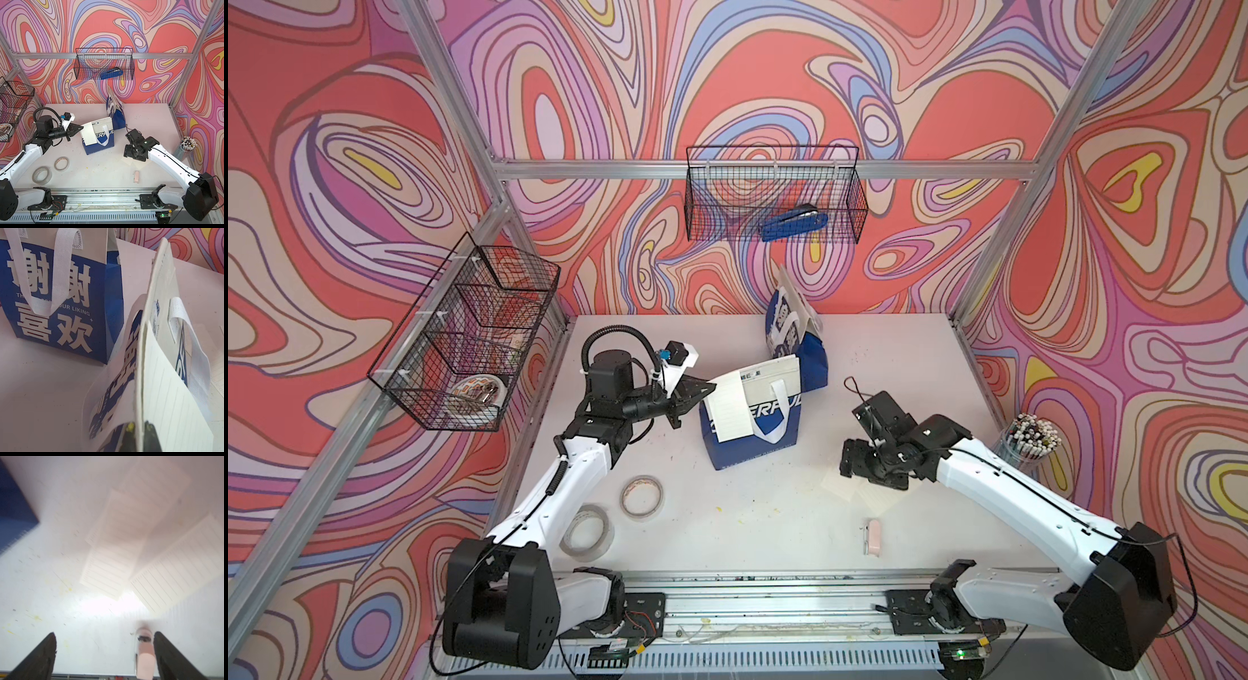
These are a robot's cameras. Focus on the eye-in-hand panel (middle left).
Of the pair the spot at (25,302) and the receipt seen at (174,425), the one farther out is the spot at (25,302).
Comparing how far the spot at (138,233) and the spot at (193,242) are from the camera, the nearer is the spot at (193,242).
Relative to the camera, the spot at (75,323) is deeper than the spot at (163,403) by twenty-five centimetres.
